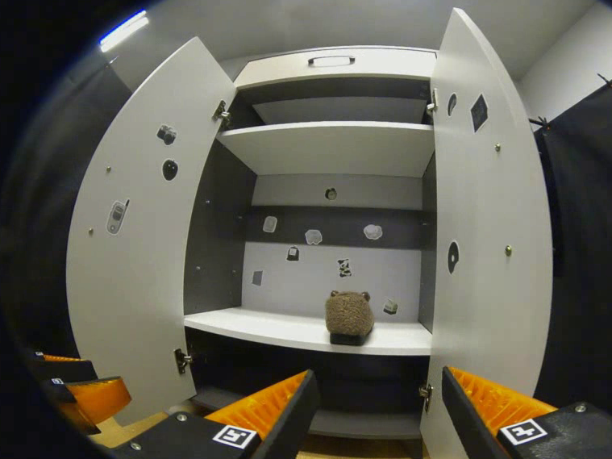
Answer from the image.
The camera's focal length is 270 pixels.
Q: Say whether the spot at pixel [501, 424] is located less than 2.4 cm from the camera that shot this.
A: Nope
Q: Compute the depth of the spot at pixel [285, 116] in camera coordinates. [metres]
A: Roughly 0.728 m.
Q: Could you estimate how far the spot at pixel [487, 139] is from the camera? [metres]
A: About 0.186 m from the camera.
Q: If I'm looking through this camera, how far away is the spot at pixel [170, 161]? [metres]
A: 0.429 m or so.
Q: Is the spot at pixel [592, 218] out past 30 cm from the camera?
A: Yep
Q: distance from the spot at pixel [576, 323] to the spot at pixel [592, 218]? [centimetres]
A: Around 47.8 cm, point to point.
